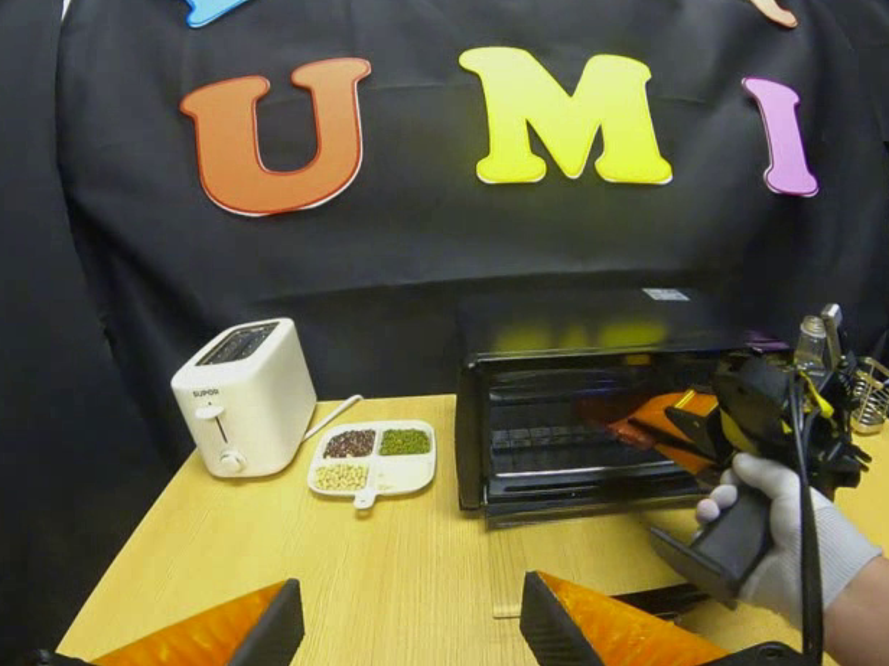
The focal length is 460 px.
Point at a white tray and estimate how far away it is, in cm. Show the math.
Pixel: (397, 474)
Edge pixels: (308, 470), (435, 460)
Size in pixels = √((435 - 308)² + (470 - 460)²) = 127 px
True size ≈ 15.1 cm
Depth = focal length · true size / size in pixels = 460 · 15.1 / 127 = 54.7 cm
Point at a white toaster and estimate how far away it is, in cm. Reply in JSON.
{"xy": [243, 388], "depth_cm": 47.9}
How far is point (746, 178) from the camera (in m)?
0.592
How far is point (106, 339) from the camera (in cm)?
64.5
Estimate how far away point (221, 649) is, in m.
0.094
